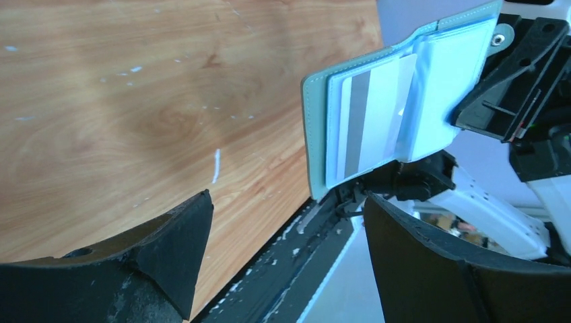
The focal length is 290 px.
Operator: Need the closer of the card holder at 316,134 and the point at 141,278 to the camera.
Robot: The point at 141,278
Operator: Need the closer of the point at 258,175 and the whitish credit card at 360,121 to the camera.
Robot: The whitish credit card at 360,121
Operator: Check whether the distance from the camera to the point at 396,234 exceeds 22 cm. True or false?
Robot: False
